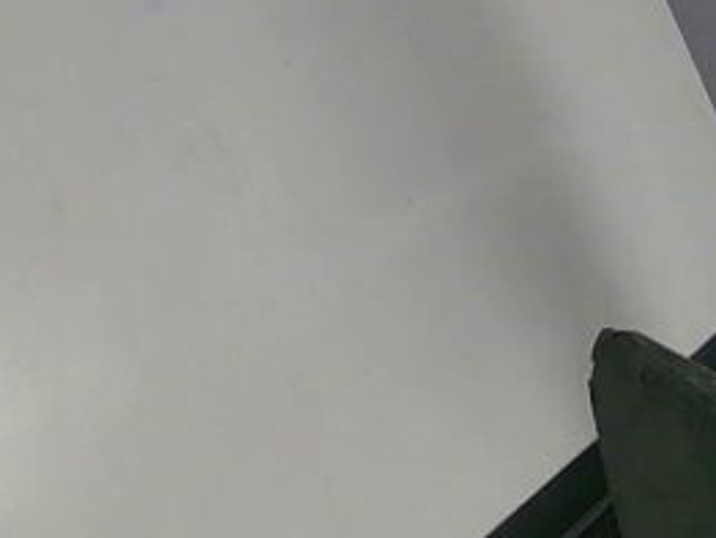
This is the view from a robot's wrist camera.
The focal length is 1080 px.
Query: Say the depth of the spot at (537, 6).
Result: 70.9 cm
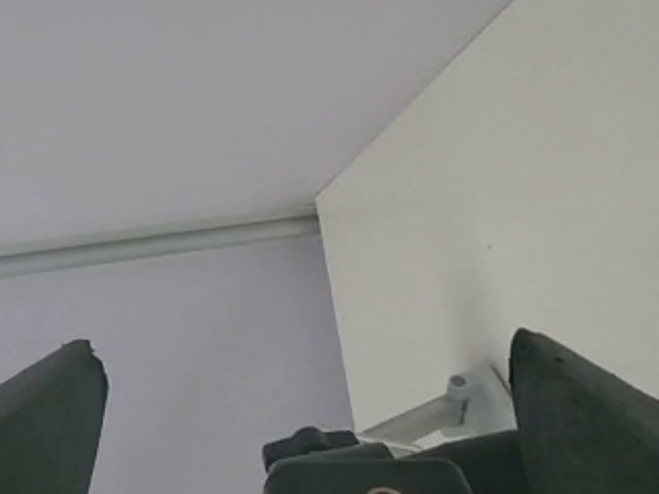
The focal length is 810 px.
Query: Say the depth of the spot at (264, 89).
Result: 46.1 cm
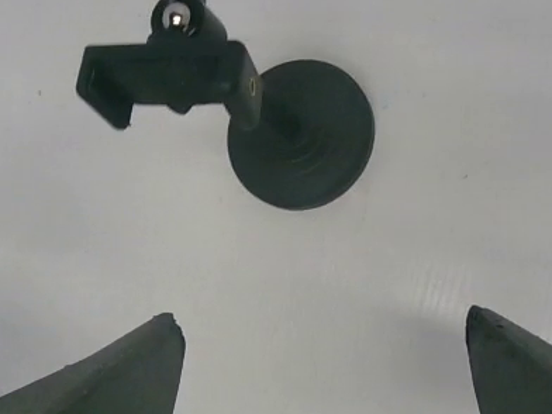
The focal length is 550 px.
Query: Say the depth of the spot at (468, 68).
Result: 38.1 cm
